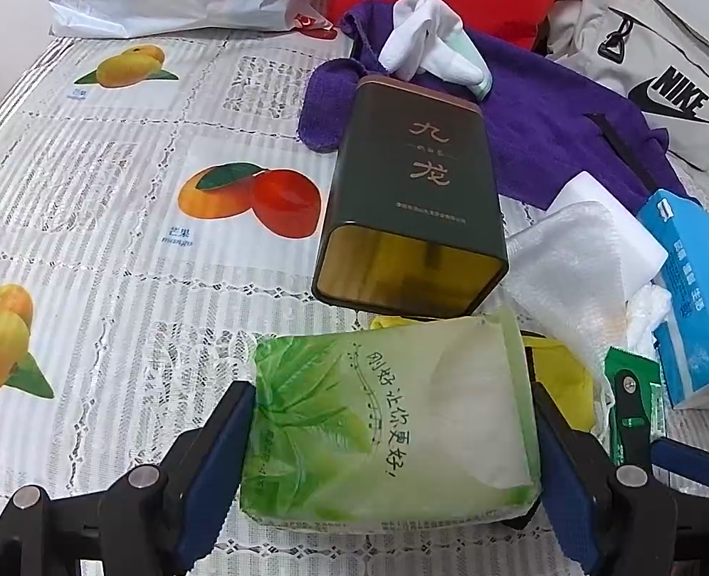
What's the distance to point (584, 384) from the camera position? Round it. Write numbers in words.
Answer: nineteen centimetres
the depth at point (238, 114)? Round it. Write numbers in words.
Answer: twenty-eight centimetres
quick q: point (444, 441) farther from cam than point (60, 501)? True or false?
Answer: true
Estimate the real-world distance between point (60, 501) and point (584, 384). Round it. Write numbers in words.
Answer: twenty-one centimetres
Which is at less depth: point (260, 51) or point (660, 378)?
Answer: point (660, 378)
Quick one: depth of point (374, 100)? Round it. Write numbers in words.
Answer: twenty-two centimetres
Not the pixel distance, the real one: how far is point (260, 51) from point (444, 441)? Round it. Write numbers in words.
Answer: thirty-five centimetres
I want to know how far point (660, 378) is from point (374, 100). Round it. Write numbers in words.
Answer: twenty-six centimetres
